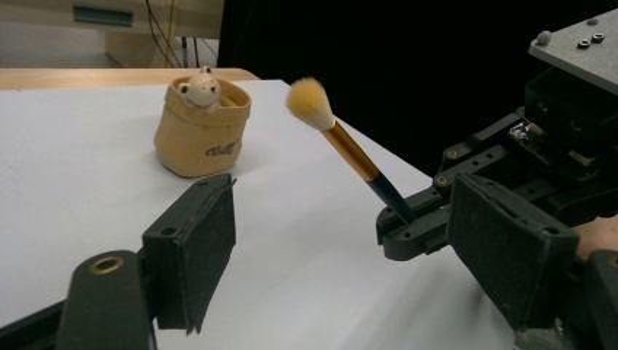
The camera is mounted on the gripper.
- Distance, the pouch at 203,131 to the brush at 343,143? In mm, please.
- Approximately 199 mm.
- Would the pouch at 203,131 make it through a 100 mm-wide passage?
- Yes.
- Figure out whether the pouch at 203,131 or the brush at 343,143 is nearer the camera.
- The brush.
